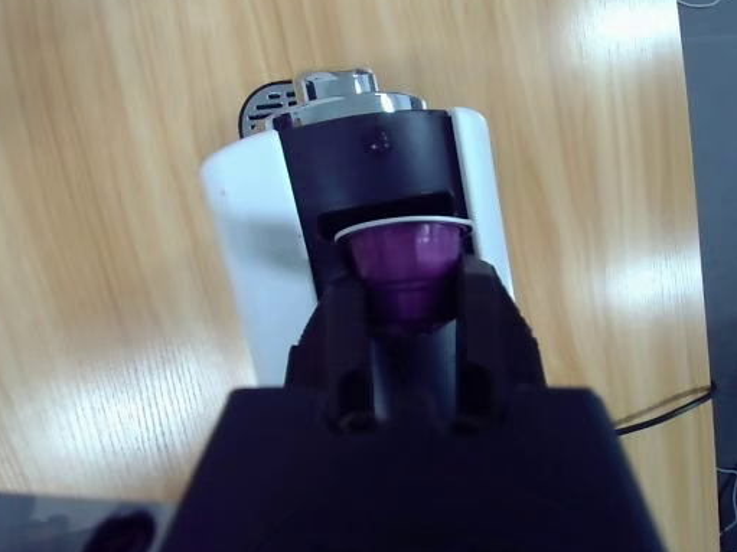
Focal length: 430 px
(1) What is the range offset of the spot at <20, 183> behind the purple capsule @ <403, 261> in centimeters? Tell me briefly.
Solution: About 19.0 centimetres.
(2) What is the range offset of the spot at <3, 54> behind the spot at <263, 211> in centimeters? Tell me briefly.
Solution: About 16.2 centimetres.
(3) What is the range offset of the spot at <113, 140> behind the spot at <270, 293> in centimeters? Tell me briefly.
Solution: About 17.3 centimetres.
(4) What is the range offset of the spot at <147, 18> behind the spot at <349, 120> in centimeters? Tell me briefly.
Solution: About 17.9 centimetres.
